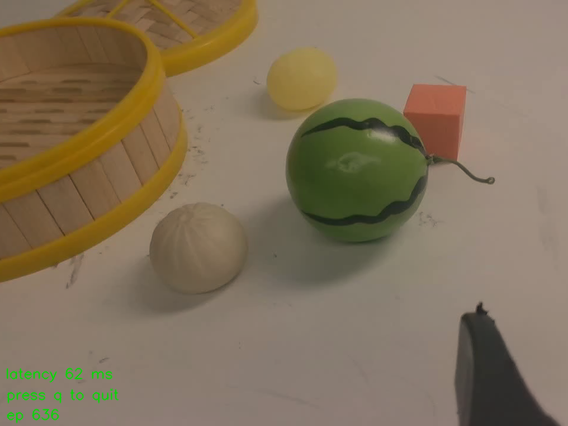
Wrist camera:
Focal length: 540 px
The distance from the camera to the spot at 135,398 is 0.26 m.
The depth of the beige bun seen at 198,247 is 0.27 m.
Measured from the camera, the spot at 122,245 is 0.34 m away.
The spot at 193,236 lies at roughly 0.28 m from the camera.
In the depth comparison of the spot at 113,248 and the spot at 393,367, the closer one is the spot at 393,367.
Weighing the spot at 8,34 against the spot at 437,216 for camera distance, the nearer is the spot at 437,216.
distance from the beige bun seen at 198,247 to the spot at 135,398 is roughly 0.08 m
